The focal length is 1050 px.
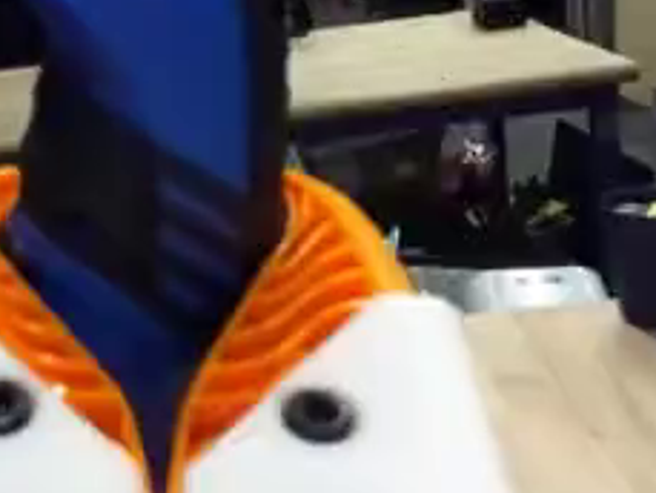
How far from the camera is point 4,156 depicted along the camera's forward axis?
248.7cm

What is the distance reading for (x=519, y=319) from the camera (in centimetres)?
98.1

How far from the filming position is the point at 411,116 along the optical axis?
7.880ft

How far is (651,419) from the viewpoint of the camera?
81.2 cm

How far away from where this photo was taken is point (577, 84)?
7.946 ft

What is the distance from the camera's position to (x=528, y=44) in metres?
2.778
